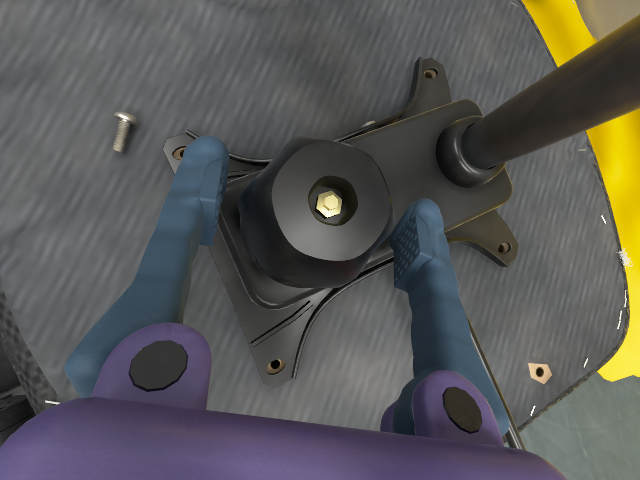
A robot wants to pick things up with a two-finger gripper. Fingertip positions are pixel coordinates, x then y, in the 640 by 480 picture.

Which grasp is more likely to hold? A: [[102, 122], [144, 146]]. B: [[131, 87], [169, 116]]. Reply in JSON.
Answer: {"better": "A", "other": "misses"}

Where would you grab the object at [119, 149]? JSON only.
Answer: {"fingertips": [[117, 100], [142, 167]]}

